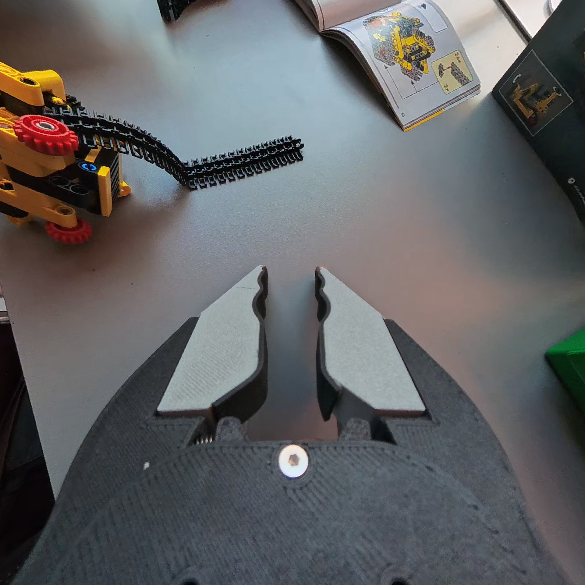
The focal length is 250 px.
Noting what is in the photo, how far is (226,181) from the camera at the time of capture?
0.168m

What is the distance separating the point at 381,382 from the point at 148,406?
63 mm

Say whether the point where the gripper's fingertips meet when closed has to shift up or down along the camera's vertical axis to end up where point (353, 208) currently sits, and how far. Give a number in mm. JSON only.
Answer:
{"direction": "up", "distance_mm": 46}

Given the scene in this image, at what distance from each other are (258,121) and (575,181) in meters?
0.255

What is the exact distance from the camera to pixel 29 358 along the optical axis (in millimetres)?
126

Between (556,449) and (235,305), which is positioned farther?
(556,449)

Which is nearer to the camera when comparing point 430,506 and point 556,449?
point 430,506

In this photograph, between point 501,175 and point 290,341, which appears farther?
point 501,175

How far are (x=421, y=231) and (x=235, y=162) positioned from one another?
5.55 inches

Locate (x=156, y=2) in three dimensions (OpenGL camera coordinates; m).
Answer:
(-0.110, 0.235, -0.199)

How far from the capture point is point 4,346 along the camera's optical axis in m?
0.200

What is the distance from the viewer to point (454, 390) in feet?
0.224

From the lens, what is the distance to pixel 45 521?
0.226 m

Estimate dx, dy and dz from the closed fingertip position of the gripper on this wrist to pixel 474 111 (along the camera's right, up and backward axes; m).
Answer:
(0.162, 0.147, -0.065)

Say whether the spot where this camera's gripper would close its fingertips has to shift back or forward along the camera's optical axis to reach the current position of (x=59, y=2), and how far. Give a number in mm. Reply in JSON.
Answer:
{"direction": "forward", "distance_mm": 32}

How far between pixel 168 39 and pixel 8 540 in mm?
434

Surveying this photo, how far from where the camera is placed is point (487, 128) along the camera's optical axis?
21.4 cm

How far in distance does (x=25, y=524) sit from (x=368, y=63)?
1.596 ft

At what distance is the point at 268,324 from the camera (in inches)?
5.80

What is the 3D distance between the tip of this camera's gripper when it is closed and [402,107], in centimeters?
17.1

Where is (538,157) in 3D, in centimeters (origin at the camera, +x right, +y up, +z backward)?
(21.4, 11.7, -21.3)

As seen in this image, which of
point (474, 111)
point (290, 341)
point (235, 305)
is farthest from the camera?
point (474, 111)

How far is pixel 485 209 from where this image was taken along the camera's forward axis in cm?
19.1

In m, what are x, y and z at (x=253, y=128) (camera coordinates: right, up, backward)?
(-0.029, 0.122, -0.182)

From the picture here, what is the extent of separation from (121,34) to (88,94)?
0.204ft

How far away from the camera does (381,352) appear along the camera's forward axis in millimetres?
80

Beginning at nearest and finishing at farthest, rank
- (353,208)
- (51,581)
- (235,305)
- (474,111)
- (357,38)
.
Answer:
(51,581) → (235,305) → (353,208) → (357,38) → (474,111)
